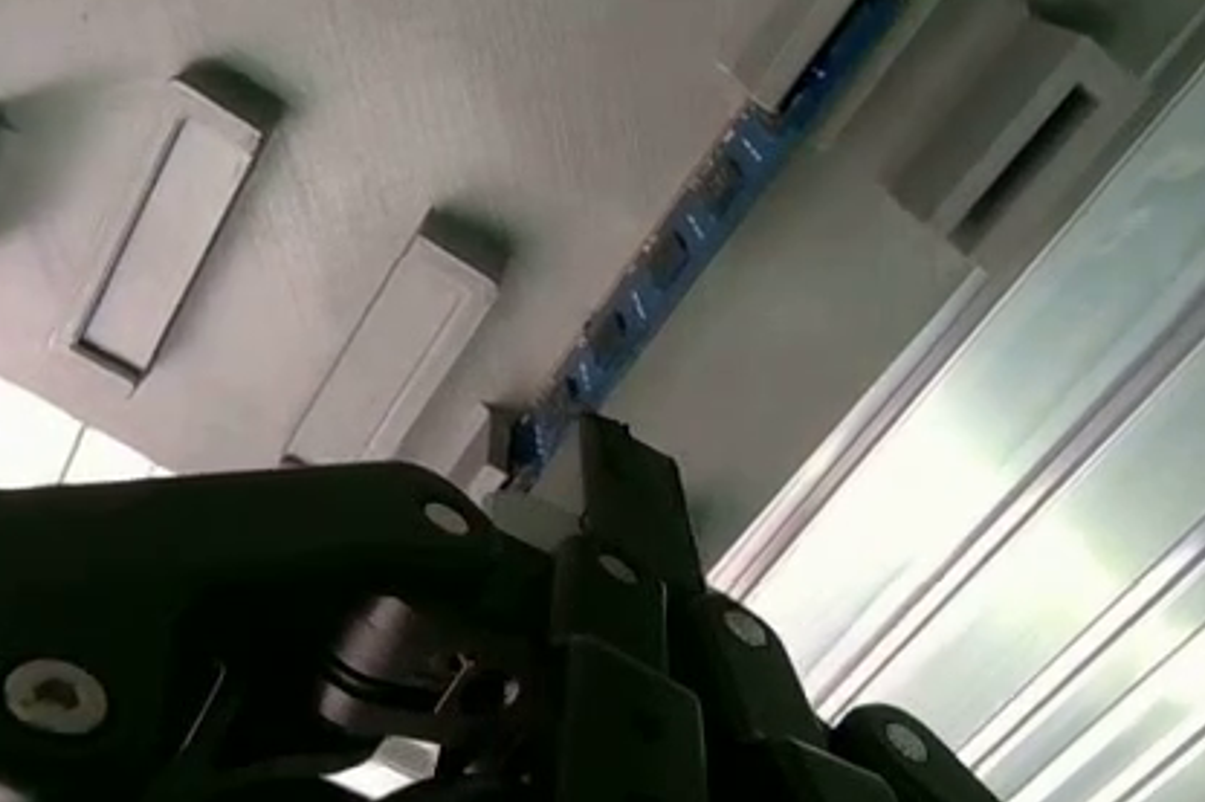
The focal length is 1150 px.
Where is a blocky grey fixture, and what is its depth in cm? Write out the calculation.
Pixel: (195, 163)
Edges: (93, 361), (238, 74)
Span in the image = √((238 - 93)² + (361 - 74)²) = 322 px
Physical span ≈ 5.8 cm
Distance from the camera = focal length · physical span / span in the image = 1150 · 5.8 / 322 = 20.7 cm
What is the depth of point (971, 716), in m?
0.273
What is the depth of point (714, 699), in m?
0.117
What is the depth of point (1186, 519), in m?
0.244
